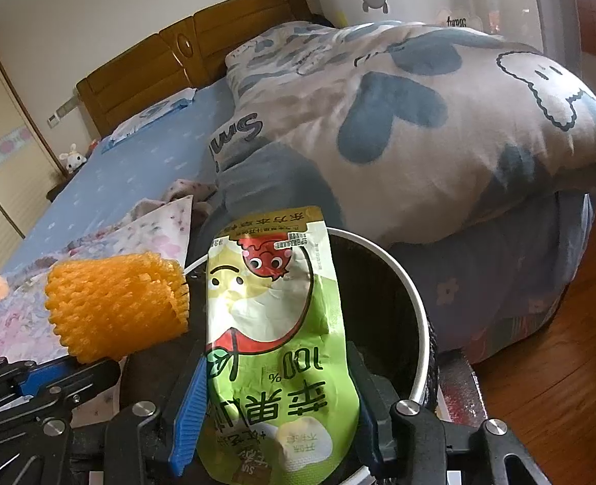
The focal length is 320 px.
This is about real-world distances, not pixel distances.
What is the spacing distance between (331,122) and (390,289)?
21.0 cm

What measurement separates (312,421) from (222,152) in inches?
14.96

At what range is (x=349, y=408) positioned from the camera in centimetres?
8.5

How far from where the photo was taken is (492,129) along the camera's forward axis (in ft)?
0.830

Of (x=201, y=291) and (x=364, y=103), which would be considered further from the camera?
(x=364, y=103)

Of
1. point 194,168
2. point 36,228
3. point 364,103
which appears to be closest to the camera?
point 364,103

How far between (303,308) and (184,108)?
1846 millimetres

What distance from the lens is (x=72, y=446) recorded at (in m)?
0.052

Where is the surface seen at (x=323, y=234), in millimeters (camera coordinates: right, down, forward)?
(11, -4, 135)

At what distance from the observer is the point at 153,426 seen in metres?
0.065

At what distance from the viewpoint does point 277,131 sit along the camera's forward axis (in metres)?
0.363

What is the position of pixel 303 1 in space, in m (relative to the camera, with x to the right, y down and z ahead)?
(0.079, -1.684, 1.730)

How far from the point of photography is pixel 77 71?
1.724 metres

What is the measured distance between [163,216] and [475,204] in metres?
0.372

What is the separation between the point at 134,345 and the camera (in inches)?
5.81

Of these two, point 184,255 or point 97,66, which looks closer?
point 184,255

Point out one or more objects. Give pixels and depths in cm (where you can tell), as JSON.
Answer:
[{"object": "bin", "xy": [415, 315], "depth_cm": 15.1}, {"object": "wooden floor", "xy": [583, 402]}, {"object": "green juice pouch", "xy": [275, 355], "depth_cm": 10.4}, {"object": "net", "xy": [116, 307]}]

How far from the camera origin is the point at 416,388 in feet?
0.398
